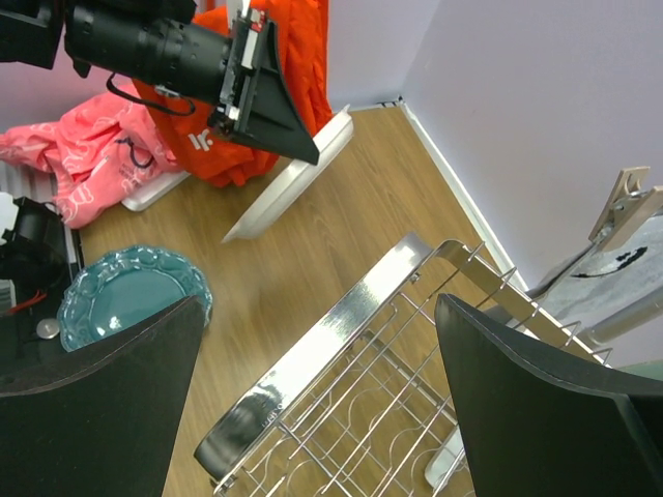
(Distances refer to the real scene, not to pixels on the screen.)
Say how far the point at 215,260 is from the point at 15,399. About 63.0 cm.
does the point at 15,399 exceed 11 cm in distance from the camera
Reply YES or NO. NO.
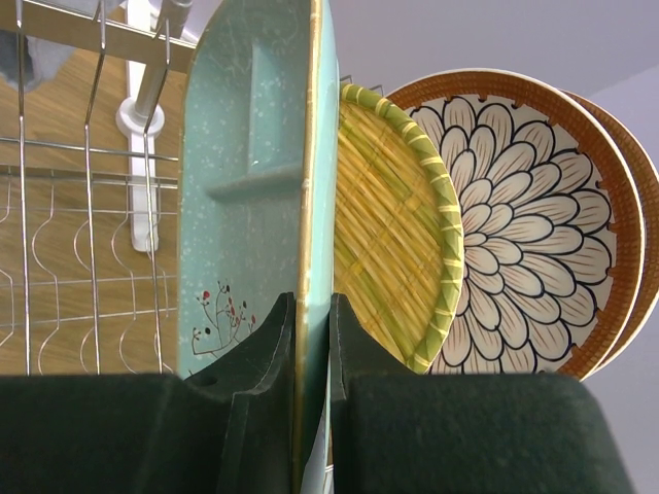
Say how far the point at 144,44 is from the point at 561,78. About 57.7 cm.
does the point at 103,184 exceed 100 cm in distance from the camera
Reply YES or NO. NO.
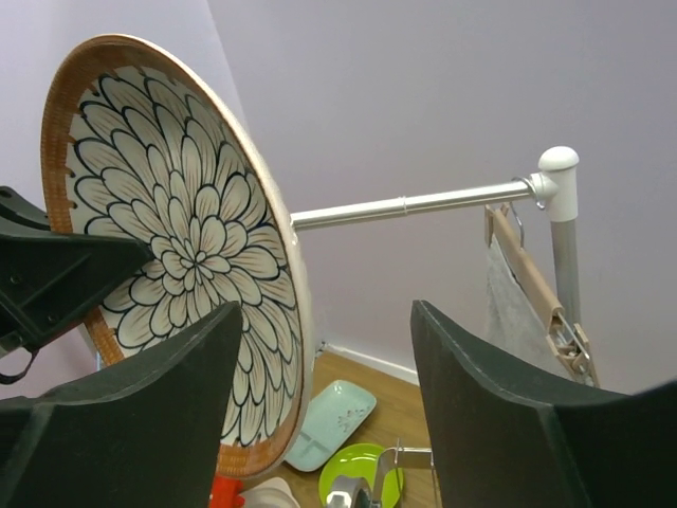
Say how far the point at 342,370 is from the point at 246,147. About 94.1 cm.
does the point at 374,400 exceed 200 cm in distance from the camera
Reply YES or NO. NO.
